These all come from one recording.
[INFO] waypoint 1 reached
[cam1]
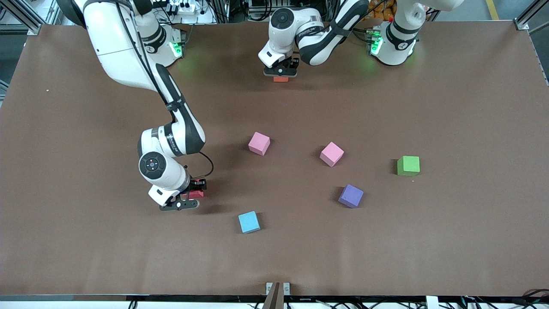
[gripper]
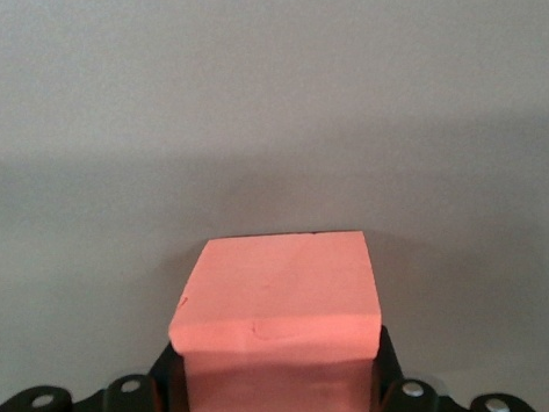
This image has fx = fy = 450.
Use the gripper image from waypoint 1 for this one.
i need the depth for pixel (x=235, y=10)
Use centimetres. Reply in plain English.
In camera coordinates, pixel (x=235, y=10) has a depth of 16.1 centimeters.
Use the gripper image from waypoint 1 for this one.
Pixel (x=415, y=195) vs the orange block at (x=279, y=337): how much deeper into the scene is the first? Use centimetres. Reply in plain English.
The camera's distance to pixel (x=415, y=195) is greater than its distance to the orange block at (x=279, y=337) by 4.9 centimeters.
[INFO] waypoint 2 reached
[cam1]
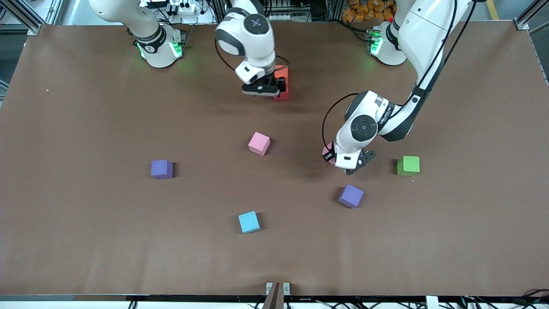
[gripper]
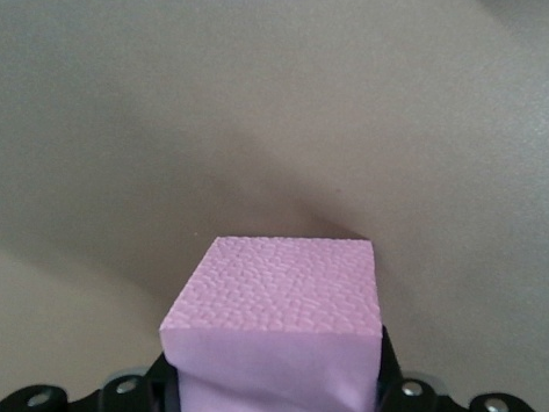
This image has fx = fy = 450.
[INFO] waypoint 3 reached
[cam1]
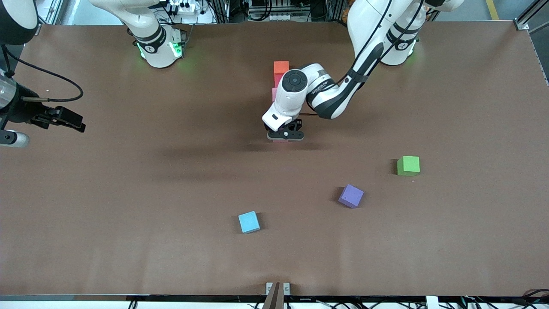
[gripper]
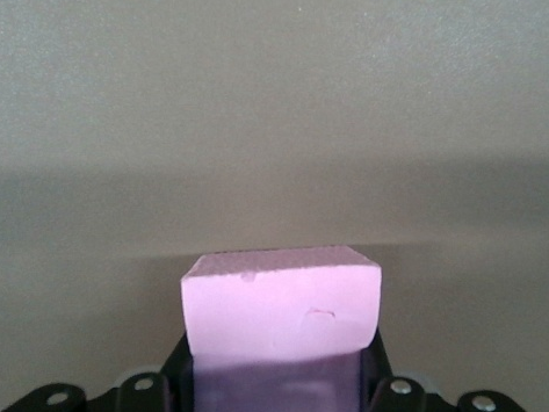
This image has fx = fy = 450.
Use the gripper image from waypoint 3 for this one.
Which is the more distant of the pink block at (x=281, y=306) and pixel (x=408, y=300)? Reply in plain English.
Of the pink block at (x=281, y=306) and pixel (x=408, y=300), the more remote from the camera is pixel (x=408, y=300).
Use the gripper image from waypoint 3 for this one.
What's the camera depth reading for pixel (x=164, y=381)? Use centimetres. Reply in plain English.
Pixel (x=164, y=381) appears at a camera distance of 12.1 centimeters.
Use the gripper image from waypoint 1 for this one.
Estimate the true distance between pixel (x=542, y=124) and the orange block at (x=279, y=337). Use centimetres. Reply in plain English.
A straight line from pixel (x=542, y=124) to the orange block at (x=279, y=337) would be 13.1 centimeters long.
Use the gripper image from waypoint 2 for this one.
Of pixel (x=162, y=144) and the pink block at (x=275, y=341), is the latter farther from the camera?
No.
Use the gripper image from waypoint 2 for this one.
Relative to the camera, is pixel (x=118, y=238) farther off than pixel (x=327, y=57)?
Yes.
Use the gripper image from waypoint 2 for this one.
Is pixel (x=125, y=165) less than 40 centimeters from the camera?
Yes.
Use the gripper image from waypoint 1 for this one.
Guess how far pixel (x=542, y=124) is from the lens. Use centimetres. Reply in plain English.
The range from the camera to pixel (x=542, y=124) is 16.9 centimeters.
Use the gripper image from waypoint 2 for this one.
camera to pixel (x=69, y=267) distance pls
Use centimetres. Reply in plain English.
The distance between the camera and pixel (x=69, y=267) comes out to 19.4 centimeters.
